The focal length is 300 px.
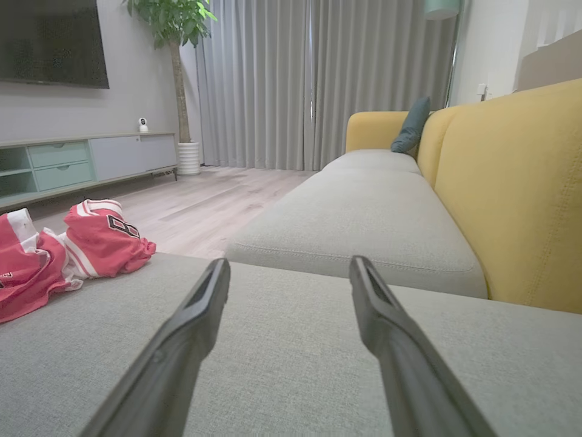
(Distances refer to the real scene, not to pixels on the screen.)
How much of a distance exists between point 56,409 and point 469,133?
1.141m

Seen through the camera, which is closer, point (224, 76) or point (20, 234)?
point (20, 234)

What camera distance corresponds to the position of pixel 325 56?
3.550 meters

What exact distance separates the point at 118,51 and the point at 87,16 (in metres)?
0.418

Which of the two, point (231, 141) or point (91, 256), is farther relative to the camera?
point (231, 141)

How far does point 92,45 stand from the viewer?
2.495 metres

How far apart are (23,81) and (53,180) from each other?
718 mm

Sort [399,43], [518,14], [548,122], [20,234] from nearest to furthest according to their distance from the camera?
1. [20,234]
2. [548,122]
3. [518,14]
4. [399,43]

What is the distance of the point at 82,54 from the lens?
2.420 m

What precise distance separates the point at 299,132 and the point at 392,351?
3.946m

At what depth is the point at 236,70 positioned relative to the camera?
12.695 feet

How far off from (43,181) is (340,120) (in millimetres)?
2982

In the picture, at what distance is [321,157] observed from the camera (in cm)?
386.1

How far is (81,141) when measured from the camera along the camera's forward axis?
7.129 ft

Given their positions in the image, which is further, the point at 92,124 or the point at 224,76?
the point at 224,76

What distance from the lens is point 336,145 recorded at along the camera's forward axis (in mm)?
3781

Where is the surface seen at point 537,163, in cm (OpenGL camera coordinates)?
(39.8, 8.9, -48.5)

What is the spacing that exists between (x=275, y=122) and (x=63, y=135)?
2.290m

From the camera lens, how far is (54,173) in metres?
2.009

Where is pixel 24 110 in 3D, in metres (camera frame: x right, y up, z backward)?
(-1.916, 0.783, -2.111)

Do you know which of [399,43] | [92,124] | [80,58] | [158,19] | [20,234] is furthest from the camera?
[399,43]

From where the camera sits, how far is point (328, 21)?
135.90 inches

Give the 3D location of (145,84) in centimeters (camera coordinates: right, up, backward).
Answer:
(-152.1, 139.8, -318.8)
